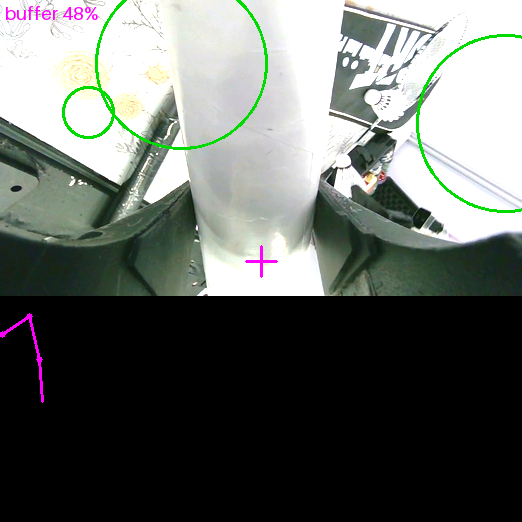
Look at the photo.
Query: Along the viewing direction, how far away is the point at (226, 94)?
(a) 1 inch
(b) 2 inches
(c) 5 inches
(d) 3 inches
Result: d
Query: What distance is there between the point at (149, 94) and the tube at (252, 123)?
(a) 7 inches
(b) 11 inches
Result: a
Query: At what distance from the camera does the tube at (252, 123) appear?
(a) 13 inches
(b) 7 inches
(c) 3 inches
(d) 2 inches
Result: c
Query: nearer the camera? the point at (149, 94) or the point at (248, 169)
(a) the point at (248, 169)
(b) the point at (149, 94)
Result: a
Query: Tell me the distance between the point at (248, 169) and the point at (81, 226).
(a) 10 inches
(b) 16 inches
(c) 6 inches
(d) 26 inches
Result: a
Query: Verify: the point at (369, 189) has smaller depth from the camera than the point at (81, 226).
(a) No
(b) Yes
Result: a
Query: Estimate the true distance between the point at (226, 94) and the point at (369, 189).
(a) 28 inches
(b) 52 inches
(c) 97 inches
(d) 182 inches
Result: a
